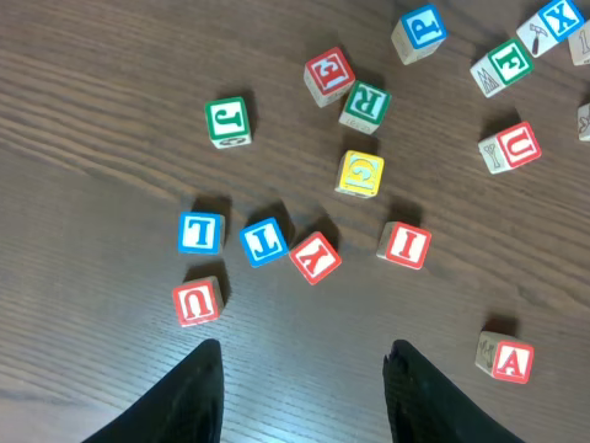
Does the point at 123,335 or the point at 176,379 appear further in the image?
the point at 123,335

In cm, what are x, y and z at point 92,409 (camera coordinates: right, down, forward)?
(-16.6, 15.4, 32.7)

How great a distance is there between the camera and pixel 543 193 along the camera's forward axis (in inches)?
13.53

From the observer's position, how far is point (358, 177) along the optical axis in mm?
308

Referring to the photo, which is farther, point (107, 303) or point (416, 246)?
point (107, 303)

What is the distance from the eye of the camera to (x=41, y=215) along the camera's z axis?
1.080ft

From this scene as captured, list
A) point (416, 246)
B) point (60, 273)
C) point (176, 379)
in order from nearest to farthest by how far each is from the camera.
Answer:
point (176, 379), point (416, 246), point (60, 273)

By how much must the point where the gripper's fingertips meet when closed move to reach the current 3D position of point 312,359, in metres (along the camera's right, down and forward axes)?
(0.014, 0.082, 0.239)

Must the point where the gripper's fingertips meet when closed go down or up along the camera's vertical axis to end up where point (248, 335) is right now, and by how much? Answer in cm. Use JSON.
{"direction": "down", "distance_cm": 6.1}

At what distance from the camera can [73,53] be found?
13.15 inches

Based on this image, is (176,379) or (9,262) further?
(9,262)

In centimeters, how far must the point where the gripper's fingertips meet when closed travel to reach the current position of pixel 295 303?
24.2

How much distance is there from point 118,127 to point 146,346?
7.20 inches

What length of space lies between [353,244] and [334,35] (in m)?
0.180

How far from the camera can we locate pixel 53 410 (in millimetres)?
326

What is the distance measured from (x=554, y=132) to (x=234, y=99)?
27.9 cm

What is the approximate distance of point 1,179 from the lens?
329 millimetres

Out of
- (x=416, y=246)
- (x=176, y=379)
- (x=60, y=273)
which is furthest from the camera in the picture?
(x=60, y=273)

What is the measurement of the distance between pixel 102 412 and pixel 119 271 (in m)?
0.117

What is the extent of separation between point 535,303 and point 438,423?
13.33 inches

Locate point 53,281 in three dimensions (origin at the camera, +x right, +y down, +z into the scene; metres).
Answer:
(-0.198, 0.049, 0.328)

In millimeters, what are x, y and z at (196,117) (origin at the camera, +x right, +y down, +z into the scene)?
(-83, -87, 336)

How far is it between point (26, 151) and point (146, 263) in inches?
5.34

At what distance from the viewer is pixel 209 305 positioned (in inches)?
11.90

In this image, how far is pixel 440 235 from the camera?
0.340 metres

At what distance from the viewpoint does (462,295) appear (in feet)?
1.113

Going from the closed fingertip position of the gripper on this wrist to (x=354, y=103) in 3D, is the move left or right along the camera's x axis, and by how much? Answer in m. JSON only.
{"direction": "right", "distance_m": 0.046}
